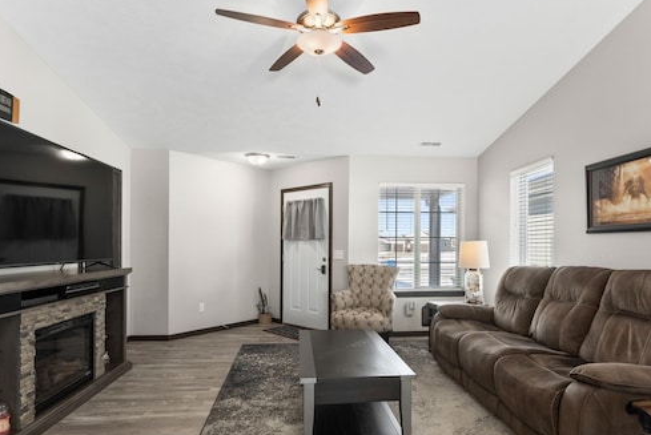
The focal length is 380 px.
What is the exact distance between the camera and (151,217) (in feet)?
16.0

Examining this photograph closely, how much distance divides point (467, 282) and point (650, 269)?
2067 mm

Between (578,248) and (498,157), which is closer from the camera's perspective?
(578,248)

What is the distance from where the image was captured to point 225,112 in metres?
4.16

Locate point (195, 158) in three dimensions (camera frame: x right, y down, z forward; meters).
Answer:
(-1.75, -0.77, 5.25)

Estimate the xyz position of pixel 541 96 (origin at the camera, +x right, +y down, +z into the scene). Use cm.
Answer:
(218, -121, 389)

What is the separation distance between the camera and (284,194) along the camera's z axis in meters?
5.97

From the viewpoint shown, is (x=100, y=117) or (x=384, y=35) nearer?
(x=384, y=35)

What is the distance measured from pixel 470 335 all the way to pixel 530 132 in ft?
7.72

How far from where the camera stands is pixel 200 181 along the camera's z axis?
17.4ft

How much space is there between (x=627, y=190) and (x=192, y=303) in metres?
4.81

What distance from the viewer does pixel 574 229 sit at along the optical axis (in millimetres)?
3391

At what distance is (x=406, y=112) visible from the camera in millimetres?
4157

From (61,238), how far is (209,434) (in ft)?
5.96

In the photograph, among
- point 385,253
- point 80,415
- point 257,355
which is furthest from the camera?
point 385,253

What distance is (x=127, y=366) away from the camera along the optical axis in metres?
3.62

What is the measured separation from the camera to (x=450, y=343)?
3.25 m

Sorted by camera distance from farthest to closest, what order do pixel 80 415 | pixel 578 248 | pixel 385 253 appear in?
1. pixel 385 253
2. pixel 578 248
3. pixel 80 415

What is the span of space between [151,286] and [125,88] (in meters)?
2.36

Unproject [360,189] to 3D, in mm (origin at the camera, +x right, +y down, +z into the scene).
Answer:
(470, -360, 5133)

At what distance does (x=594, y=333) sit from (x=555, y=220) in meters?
1.47

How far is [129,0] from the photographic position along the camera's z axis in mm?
2748

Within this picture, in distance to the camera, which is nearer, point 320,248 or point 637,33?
point 637,33
